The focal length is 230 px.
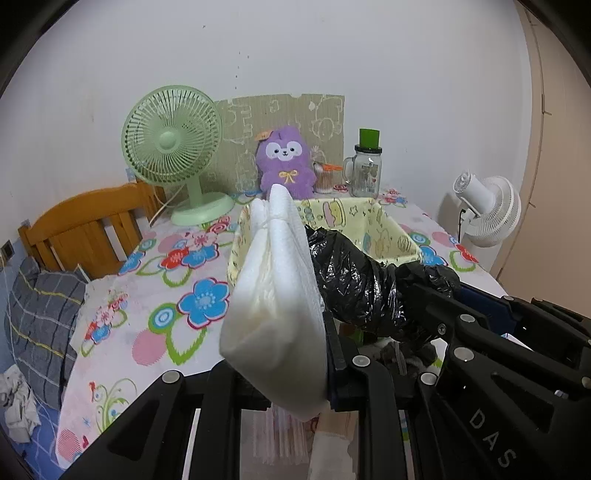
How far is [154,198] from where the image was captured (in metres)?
0.56

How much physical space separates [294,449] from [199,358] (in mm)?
145

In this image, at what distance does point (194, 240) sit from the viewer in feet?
1.42

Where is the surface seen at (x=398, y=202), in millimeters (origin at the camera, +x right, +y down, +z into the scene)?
(269, -149, 557)

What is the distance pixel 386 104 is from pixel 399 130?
97 millimetres

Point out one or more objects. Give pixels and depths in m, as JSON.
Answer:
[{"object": "box", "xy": [392, 229], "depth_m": 0.264}, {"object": "white tissue pack", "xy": [275, 295], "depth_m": 0.058}]

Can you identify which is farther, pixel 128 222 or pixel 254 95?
pixel 128 222

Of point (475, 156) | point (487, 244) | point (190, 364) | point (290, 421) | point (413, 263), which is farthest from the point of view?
point (475, 156)

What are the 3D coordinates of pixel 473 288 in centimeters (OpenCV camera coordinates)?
(9.8, 1.7, 9.9)

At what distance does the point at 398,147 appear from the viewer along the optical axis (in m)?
0.63

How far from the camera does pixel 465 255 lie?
360 millimetres

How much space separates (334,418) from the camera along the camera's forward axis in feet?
0.53

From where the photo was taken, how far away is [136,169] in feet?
1.17

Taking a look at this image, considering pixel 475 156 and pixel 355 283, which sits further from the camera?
pixel 475 156

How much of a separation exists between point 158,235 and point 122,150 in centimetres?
22.0

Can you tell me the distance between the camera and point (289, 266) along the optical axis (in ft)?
0.21

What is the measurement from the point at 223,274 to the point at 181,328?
0.11 metres

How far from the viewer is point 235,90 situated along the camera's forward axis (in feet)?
1.55
